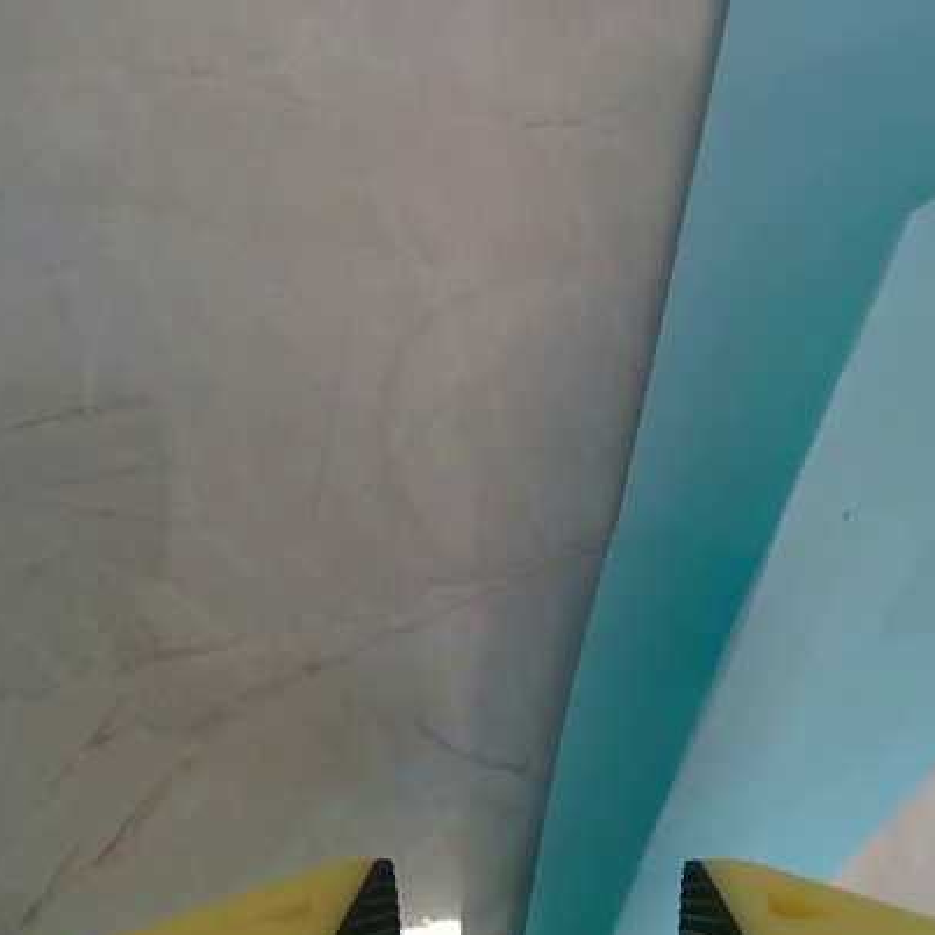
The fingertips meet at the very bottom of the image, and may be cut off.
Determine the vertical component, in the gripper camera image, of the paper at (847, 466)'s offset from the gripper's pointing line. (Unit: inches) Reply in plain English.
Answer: Just 1.0 inches up.
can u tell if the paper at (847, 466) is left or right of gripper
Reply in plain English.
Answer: Right, no doubt.
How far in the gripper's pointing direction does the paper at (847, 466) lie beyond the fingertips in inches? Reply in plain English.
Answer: That'd be 2.4 inches.
